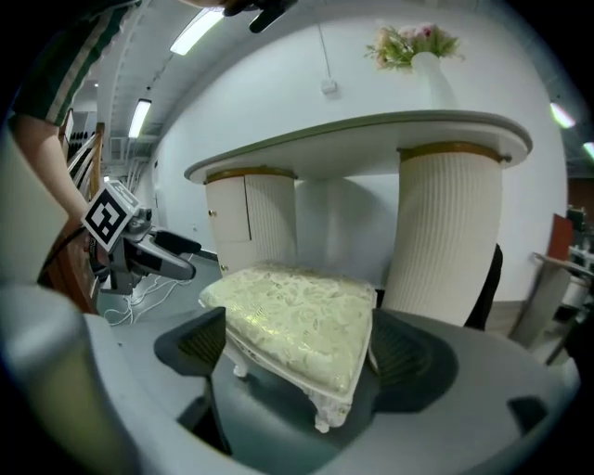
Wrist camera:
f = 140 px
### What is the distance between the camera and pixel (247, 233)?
About 47.0 centimetres.

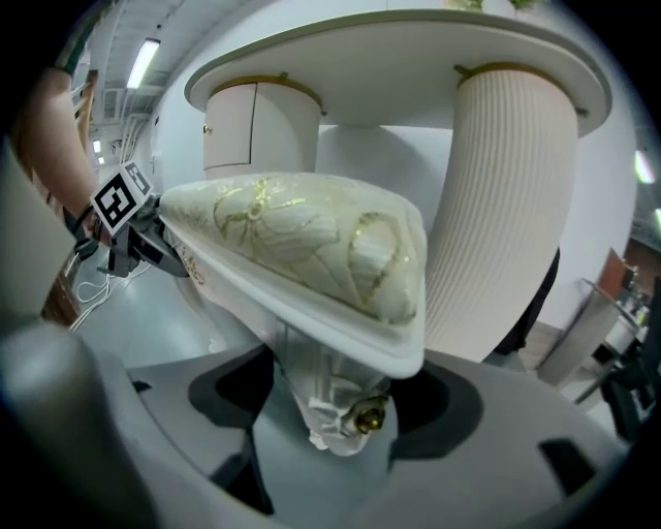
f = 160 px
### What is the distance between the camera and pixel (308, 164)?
About 45.3 centimetres.

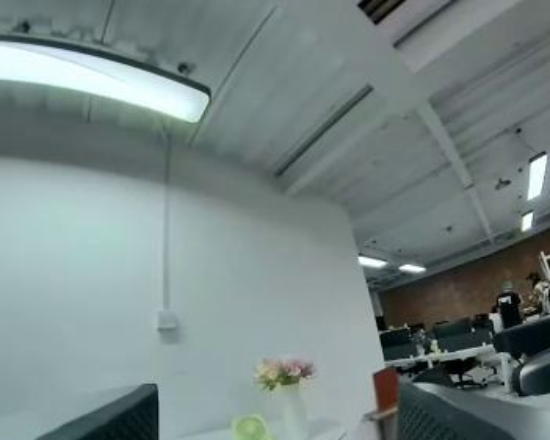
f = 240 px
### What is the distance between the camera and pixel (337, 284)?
About 200.8 centimetres.

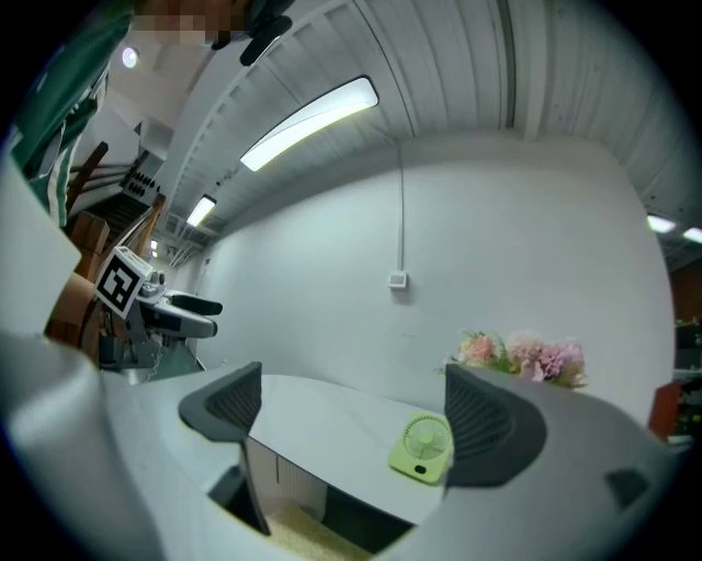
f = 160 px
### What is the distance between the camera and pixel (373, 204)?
About 105.1 centimetres.

